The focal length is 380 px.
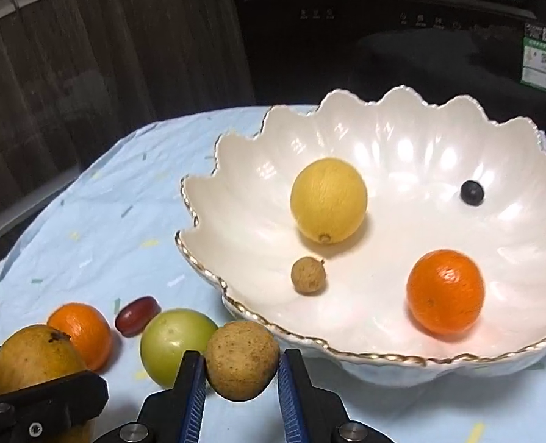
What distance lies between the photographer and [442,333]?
0.178 meters

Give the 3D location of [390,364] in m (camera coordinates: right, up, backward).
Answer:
(0.041, -0.048, -0.117)

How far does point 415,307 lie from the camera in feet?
0.609

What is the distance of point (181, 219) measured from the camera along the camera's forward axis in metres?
0.323

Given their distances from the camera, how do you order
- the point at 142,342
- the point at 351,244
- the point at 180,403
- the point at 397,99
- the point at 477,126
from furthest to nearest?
1. the point at 397,99
2. the point at 477,126
3. the point at 351,244
4. the point at 142,342
5. the point at 180,403

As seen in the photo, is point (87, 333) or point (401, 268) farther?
point (401, 268)

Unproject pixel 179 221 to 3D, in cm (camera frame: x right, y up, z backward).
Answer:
(-8.1, 0.1, -32.2)

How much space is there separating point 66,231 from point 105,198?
0.057 m

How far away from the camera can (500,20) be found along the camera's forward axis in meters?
0.365

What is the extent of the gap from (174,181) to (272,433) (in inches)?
10.91

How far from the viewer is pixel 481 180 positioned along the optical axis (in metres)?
0.279

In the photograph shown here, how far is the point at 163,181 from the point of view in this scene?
38.0cm

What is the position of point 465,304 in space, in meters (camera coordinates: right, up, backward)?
(0.097, -0.039, -0.166)

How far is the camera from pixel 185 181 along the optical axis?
0.791 ft

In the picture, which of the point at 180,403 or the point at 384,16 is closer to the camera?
the point at 180,403

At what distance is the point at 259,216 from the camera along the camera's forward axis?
0.279 meters

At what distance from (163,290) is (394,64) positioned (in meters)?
0.481

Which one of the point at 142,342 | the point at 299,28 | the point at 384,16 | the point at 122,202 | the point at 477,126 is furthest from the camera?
the point at 299,28

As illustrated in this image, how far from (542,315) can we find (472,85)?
40.4 cm

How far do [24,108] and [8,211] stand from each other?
7.15 inches

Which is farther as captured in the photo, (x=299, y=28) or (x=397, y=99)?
(x=299, y=28)

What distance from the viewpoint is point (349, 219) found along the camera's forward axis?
0.235m

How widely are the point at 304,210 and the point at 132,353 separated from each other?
14.5 cm
